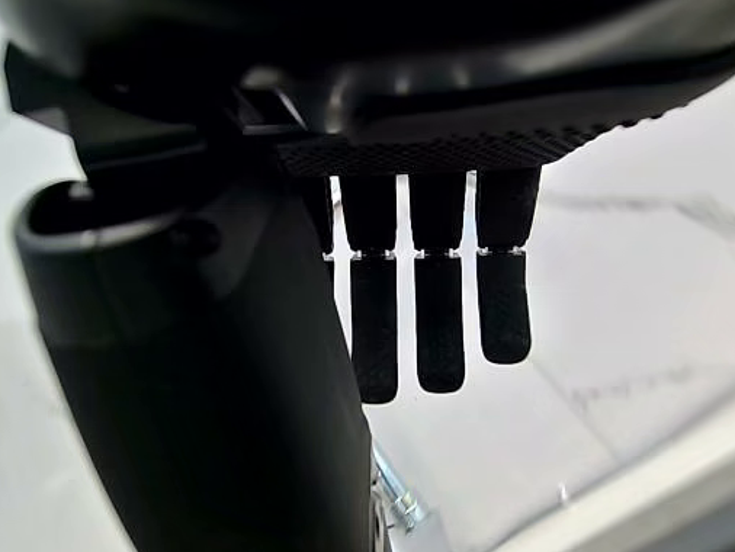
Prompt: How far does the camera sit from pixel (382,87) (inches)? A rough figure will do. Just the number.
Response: 2

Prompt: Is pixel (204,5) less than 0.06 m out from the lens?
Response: yes

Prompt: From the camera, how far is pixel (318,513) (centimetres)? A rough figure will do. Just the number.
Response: 6

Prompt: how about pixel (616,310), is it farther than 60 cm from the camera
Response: no

